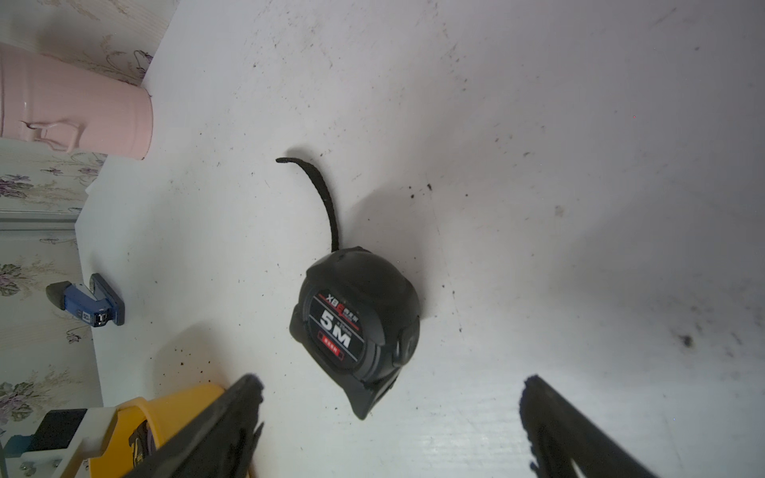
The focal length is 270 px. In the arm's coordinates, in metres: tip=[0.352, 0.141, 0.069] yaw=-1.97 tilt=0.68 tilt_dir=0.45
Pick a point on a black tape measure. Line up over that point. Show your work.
Black tape measure: at (354, 324)
Where the gripper would land: (445, 330)
Offset right in the image ≈ -0.033 m
Offset up in the image ≈ 0.009 m
Image right, in the arm's axes = (cos(yaw), sin(yaw)) = (cos(-1.97), sin(-1.97)) = (-0.389, -0.921)
Image up, in the arm's axes = (-sin(yaw), cos(yaw)) = (0.921, -0.389)
Move = offset right · image right + offset up · image up = -0.033 · (-0.389, -0.921) + 0.009 · (0.921, -0.389) = (0.021, 0.027) m
Goal = tip + move = (0.352, 0.141) + (0.021, 0.027) = (0.373, 0.168) m
Length of the move = √(0.021² + 0.027²) = 0.034 m
Lined up already (within 0.02 m)? 0.034 ≥ 0.02, so no
